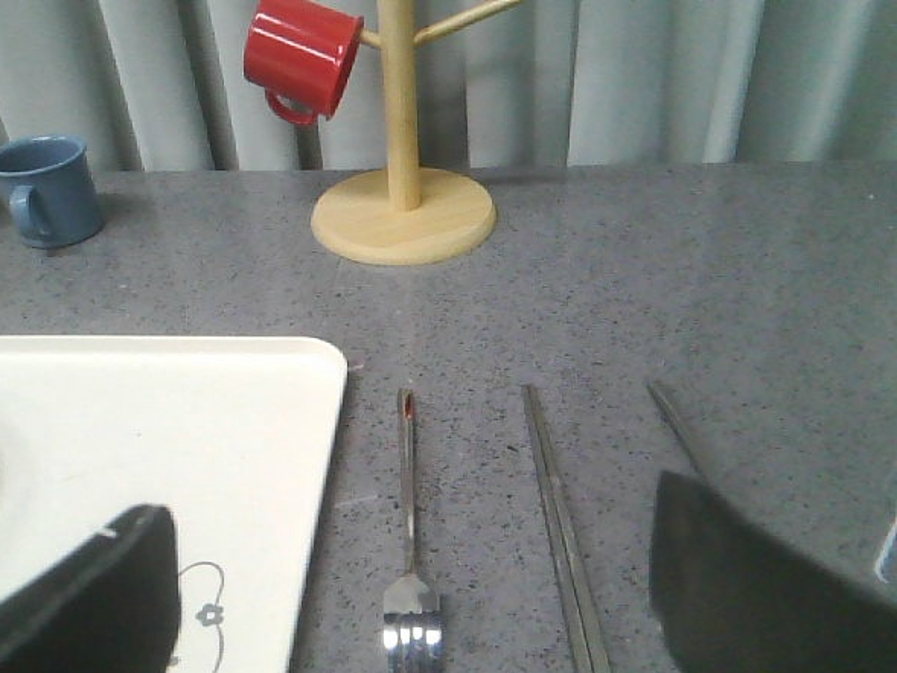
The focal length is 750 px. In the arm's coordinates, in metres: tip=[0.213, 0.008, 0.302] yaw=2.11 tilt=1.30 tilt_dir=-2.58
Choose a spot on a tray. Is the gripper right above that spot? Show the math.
Tray: at (90, 427)
Going straight down, the gripper lands: below the picture
Offset right in the picture ≈ -0.200 m
Offset up in the picture ≈ 0.242 m
Picture right, in the arm's axes = (cos(yaw), sin(yaw)) = (cos(2.11), sin(2.11)) = (-0.513, 0.858)
Picture up, in the arm's axes = (-sin(yaw), cos(yaw)) = (-0.858, -0.513)
Move = offset right * picture right + offset up * picture up = -0.200 * (-0.513, 0.858) + 0.242 * (-0.858, -0.513) = (-0.105, -0.296) m
New position = tip + move = (0.213, 0.008) + (-0.105, -0.296) = (0.108, -0.288) m
Length of the move = sqrt((-0.105)^2 + (-0.296)^2) = 0.314 m
Lined up (within 0.02 m)? 0.314 >= 0.02, so no
